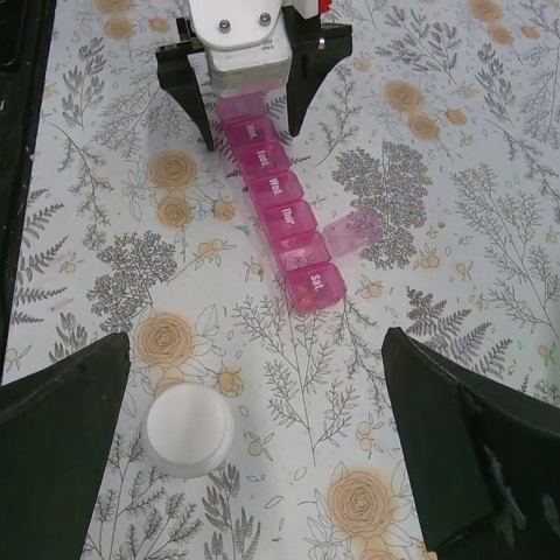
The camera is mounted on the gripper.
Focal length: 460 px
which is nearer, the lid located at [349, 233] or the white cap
white cap
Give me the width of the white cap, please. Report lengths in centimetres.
4.6
